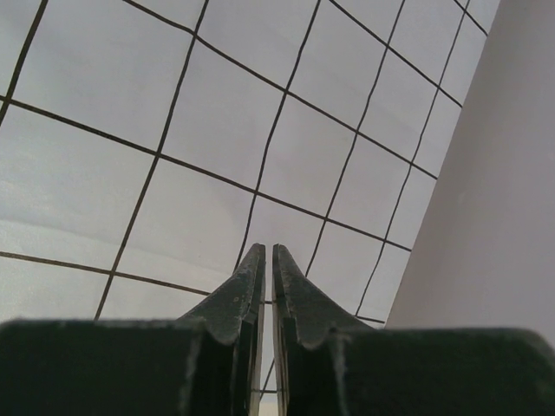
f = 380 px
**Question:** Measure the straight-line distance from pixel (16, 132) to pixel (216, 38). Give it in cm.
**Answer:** 13.4 cm

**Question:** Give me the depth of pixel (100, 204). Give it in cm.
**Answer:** 23.0 cm

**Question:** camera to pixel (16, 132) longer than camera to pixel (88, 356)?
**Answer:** yes

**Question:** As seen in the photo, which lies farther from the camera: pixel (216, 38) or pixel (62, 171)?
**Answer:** pixel (216, 38)

